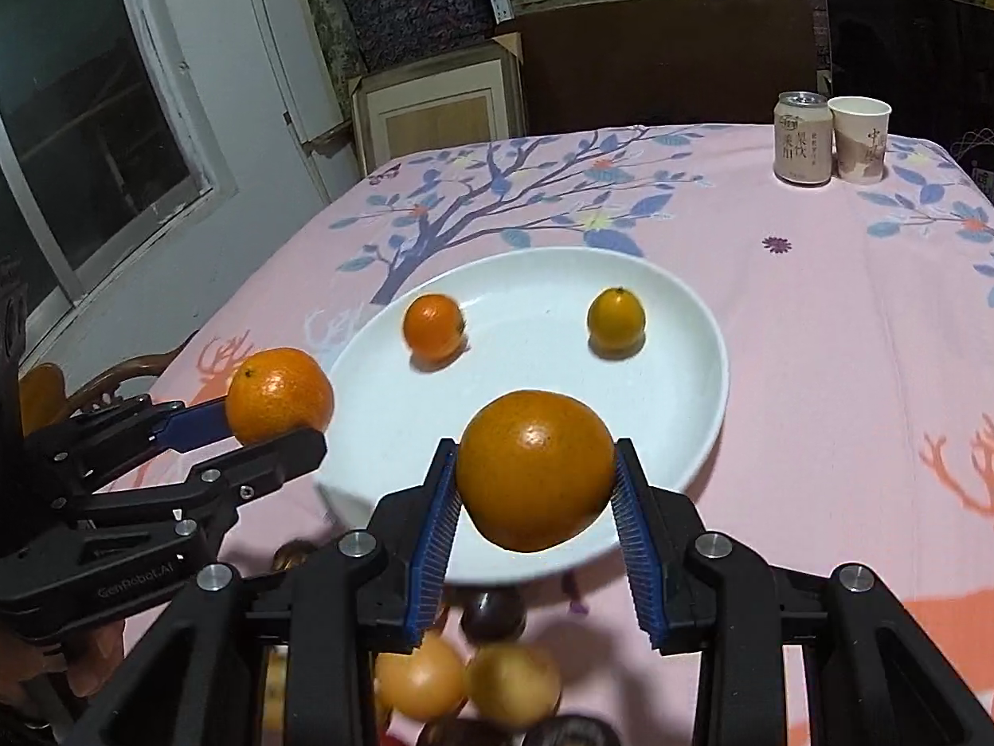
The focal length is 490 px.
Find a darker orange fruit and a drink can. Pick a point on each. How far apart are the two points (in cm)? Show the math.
Darker orange fruit: pixel (534, 469), depth ≈ 10.2 cm
Drink can: pixel (801, 138), depth ≈ 41.6 cm
Offset across the image ≈ 34.6 cm
Depth offset = 41.6 - 10.2 = 31.4 cm
Total distance = √(offset across the image² + depth offset²) = √(34.6² + 31.4²) = 46.7 cm
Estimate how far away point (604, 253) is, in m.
0.357
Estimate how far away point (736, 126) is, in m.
0.585
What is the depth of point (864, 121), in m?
0.380
